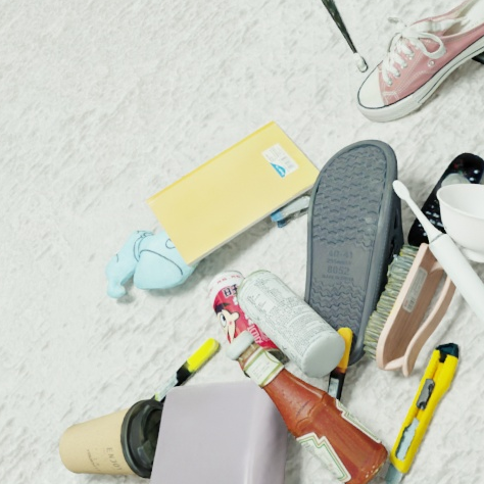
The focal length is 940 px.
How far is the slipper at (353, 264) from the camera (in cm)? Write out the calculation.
Edges: (360, 141), (352, 361)
Real span parallel to the image plane: about 26.0 cm
Span in pixels = sqrt((360 - 352)^2 + (361 - 141)^2) = 220 px
Distance from the camera = focal length * real span / span in pixels = 940 * 26.0 / 220 = 111.1 cm
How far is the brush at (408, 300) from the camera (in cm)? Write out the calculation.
Edges: (430, 250), (378, 368)
Real span parallel to the image plane: about 14.4 cm
Span in pixels = sqrt((430 - 378)^2 + (368 - 250)^2) = 129 px
Distance from the camera = focal length * real span / span in pixels = 940 * 14.4 / 129 = 104.9 cm
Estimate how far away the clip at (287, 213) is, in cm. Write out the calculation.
Edges: (271, 221), (310, 197)
Real span parallel to the image plane: about 5.9 cm
Span in pixels = sqrt((310 - 271)^2 + (221 - 197)^2) = 46 px
Distance from the camera = focal length * real span / span in pixels = 940 * 5.9 / 46 = 120.6 cm
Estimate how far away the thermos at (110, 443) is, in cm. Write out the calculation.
Edges: (60, 438), (157, 438)
Real span parallel to the image plane: about 11.7 cm
Span in pixels = 157 - 60 = 97 px
Distance from the camera = focal length * real span / span in pixels = 940 * 11.7 / 97 = 113.4 cm
